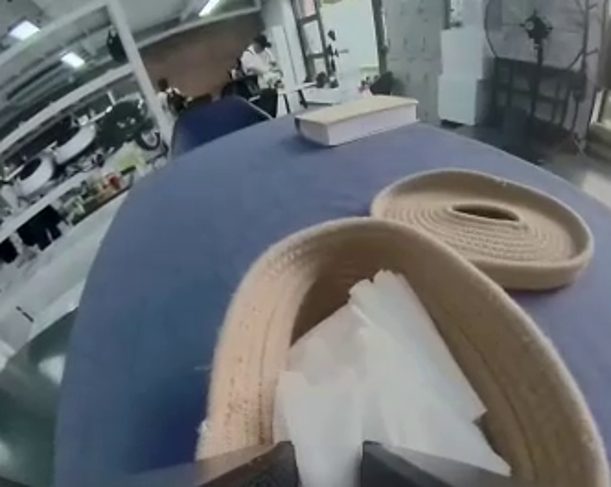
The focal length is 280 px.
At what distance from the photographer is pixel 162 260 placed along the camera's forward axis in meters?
0.443

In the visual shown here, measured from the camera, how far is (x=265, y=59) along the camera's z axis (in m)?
5.745

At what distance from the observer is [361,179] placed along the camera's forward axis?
495mm

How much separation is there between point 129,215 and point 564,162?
410.7 centimetres

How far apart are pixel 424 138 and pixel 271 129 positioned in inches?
19.78

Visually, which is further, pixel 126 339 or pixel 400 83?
pixel 400 83

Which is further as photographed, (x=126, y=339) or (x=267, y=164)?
(x=267, y=164)

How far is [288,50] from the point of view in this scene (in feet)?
24.028

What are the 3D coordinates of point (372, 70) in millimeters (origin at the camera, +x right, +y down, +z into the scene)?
(1522, -4197, 6278)

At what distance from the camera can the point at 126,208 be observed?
0.719 m

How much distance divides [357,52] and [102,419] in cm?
800.2

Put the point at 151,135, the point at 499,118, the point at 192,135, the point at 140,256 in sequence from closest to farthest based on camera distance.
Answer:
the point at 140,256
the point at 192,135
the point at 151,135
the point at 499,118

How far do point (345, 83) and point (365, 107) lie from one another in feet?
25.104

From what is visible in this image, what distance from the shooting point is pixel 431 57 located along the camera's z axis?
395.6 cm

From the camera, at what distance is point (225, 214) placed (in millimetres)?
507

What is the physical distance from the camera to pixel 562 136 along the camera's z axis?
9.633ft

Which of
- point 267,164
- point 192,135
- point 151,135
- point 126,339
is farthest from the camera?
point 151,135

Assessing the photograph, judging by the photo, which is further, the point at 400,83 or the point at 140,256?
the point at 400,83

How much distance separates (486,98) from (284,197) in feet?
15.119

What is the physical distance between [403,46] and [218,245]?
18.077 ft

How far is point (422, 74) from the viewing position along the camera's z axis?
428.2 cm

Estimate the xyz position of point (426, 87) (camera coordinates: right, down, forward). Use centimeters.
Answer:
(197.4, -273.4, 435.6)

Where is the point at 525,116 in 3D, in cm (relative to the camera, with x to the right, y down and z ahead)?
(285.0, -183.3, 305.5)
